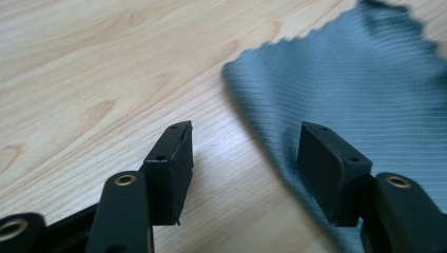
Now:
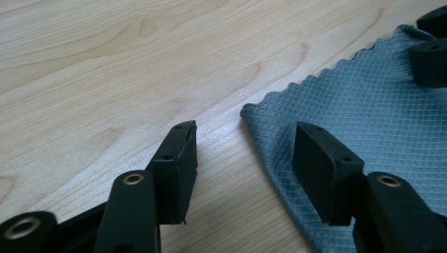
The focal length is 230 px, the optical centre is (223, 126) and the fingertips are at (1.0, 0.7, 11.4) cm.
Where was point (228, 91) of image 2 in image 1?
[209, 64]
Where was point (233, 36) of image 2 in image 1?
[213, 20]
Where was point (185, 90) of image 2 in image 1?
[170, 66]
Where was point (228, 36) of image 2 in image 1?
[208, 20]
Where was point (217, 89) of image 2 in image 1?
[199, 63]
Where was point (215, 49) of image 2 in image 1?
[197, 31]
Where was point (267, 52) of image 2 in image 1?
[243, 31]
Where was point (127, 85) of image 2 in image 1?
[119, 66]
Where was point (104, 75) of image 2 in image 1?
[99, 59]
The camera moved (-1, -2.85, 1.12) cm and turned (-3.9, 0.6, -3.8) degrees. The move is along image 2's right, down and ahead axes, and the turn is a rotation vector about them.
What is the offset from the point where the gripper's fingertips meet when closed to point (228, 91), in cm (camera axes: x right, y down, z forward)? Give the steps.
Match in image 1: (209, 64)
Lens distortion: small
Corrected for the turn = (209, 64) rotated by (3.9, -0.6, 3.8) degrees = (211, 46)
Parallax in y = 46 - 91 = -45 px
Pixels from centre = 46 - 126 = -80 px
Depth = (focal length * move down - pixels from centre * move ahead) / parallax = (230 * (-2.85) - (-80) * 1.12) / (-45) = (-655.5 - (-89.6)) / (-45) = -565.9 / (-45) = 12.6 cm
Right of the camera = (x - centre x) * depth / focal length = (228 - 223) * 12.6 / 230 = 0.3 cm
Down from the camera = (y - centre y) * depth / focal length = (91 - 126) * 12.6 / 230 = -1.9 cm
Offset = (right, down, depth) - fingertips = (0.3, -1.9, 12.6) - (1.0, 0.7, 11.4) = (-0.7, -2.6, 1.2) cm
Between the fingers? no
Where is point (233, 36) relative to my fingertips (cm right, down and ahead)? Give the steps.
Match in image 1: (213, 20)
Lens distortion: small
Corrected for the turn = (213, 20) rotated by (3.9, -0.6, 3.8) degrees = (218, 0)
Parallax in y = 0 - 36 = -36 px
Pixels from centre = 0 - 126 = -126 px
Depth = (focal length * move down - pixels from centre * move ahead) / parallax = (230 * (-2.85) - (-126) * 1.12) / (-36) = (-655.5 - (-141.12)) / (-36) = -514.38 / (-36) = 14.3 cm
Right of the camera = (x - centre x) * depth / focal length = (233 - 223) * 14.3 / 230 = 0.6 cm
Down from the camera = (y - centre y) * depth / focal length = (36 - 126) * 14.3 / 230 = -5.6 cm
Offset = (right, down, depth) - fingertips = (0.6, -5.6, 14.3) - (1.0, 0.7, 11.4) = (-0.4, -6.3, 2.9) cm
Between the fingers? no
